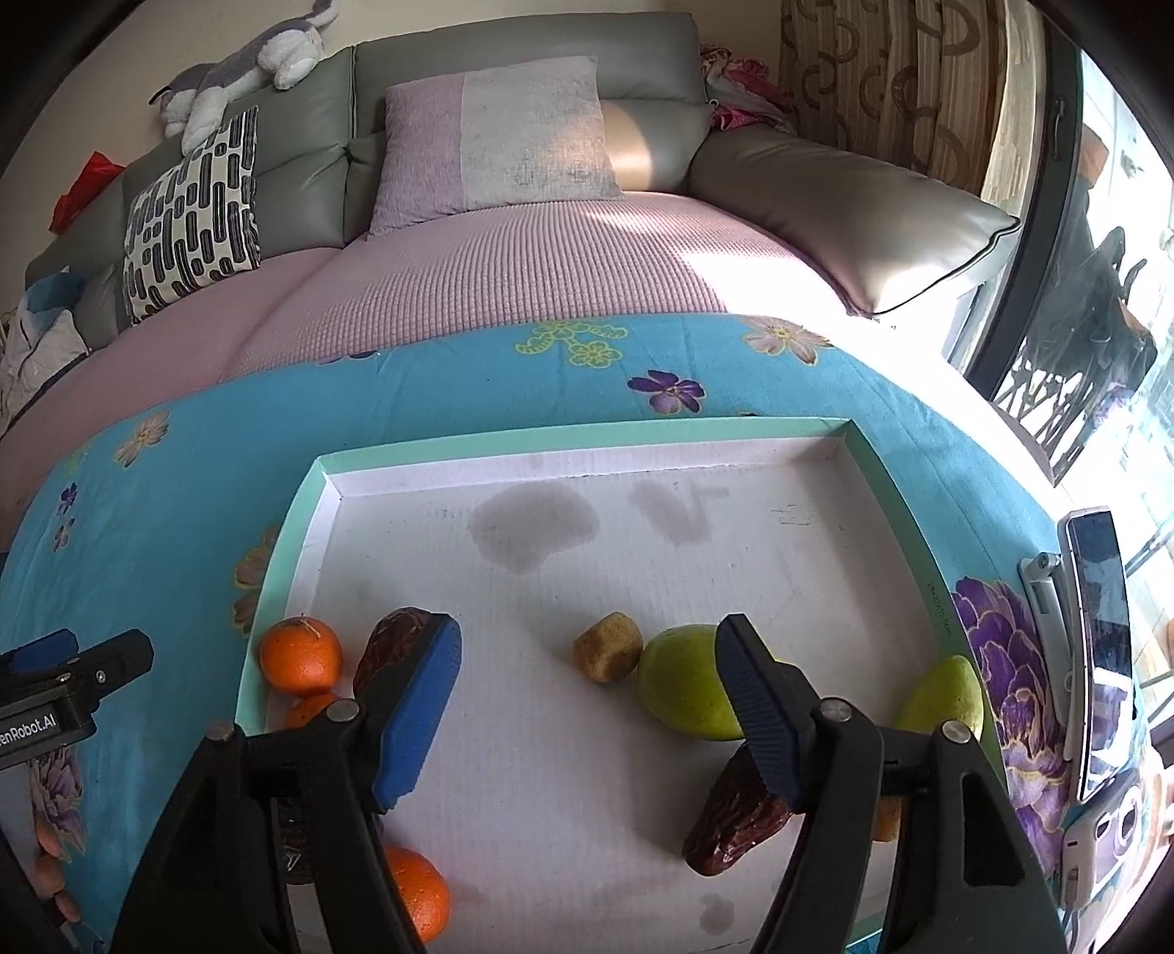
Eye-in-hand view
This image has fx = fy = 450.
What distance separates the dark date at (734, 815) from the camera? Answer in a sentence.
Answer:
The dark date at (734, 815) sits about 4.3 inches away.
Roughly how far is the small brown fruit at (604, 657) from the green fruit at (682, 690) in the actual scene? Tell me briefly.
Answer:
Somewhere around 1.2 inches.
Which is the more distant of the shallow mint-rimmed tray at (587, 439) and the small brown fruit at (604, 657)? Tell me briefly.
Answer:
Probably the shallow mint-rimmed tray.
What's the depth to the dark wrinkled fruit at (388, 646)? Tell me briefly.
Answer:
About 5.6 inches.
